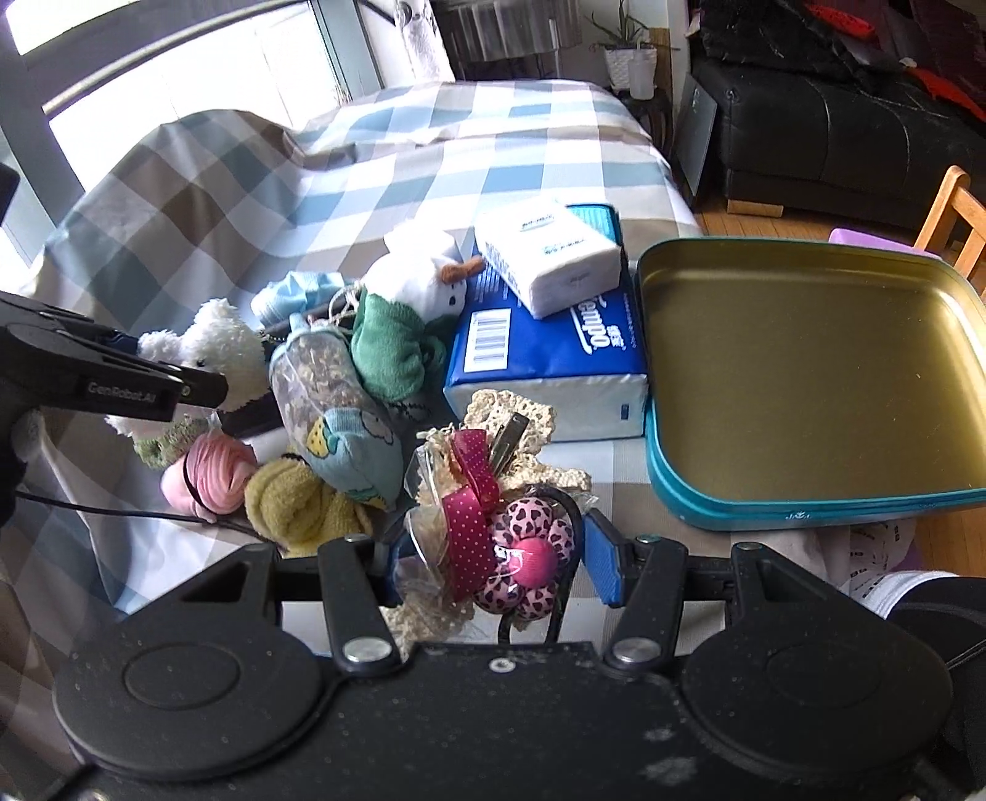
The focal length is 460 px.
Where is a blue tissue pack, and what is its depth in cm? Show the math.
Position in the image: (549, 358)
Endpoints: (450, 354), (644, 353)
Apparent span = √((644 - 450)² + (354 - 353)²) = 194 px
True span ≈ 9.4 cm
Depth = focal length × true span / apparent span = 460 × 9.4 / 194 = 22.3 cm
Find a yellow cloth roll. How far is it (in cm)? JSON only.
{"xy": [296, 509], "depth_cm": 21.0}
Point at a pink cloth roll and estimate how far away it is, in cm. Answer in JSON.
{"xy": [210, 472], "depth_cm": 23.6}
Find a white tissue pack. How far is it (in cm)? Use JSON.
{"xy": [546, 256], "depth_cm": 20.9}
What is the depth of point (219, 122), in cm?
42.0
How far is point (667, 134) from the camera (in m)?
1.045
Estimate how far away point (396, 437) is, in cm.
22.5
